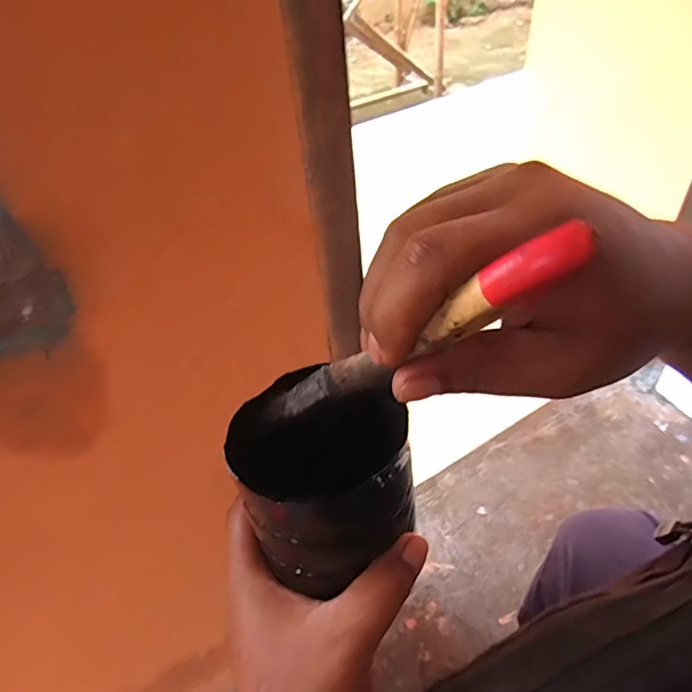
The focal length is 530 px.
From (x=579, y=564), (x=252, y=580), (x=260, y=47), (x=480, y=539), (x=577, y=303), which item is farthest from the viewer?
(x=480, y=539)

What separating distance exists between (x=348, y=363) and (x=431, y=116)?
5.526 ft

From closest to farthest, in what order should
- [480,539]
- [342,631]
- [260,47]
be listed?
[342,631]
[260,47]
[480,539]

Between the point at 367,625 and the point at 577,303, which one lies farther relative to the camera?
the point at 367,625

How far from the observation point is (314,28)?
1.031 feet

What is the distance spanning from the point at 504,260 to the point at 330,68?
248 millimetres

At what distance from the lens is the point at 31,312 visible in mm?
321

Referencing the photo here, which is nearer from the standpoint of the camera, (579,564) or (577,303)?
(577,303)

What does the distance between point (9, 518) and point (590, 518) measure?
572mm

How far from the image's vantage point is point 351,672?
0.24 meters

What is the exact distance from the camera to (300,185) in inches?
14.48

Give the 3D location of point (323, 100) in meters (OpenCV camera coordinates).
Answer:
(-0.015, -0.159, 0.340)

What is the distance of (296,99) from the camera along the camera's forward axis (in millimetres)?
330

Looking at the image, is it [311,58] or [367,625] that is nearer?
[367,625]

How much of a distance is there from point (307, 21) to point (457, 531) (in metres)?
0.85

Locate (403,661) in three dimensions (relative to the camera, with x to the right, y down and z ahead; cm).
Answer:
(8.8, 48.0, 80.1)

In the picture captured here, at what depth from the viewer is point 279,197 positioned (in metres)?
0.37

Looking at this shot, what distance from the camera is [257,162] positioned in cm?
34.9

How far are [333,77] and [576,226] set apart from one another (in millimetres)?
258

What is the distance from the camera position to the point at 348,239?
0.42 metres

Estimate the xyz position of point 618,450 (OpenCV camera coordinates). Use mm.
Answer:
(526, 201, 1017)

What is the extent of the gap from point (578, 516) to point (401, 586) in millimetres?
437

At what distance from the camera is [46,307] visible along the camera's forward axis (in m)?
0.32
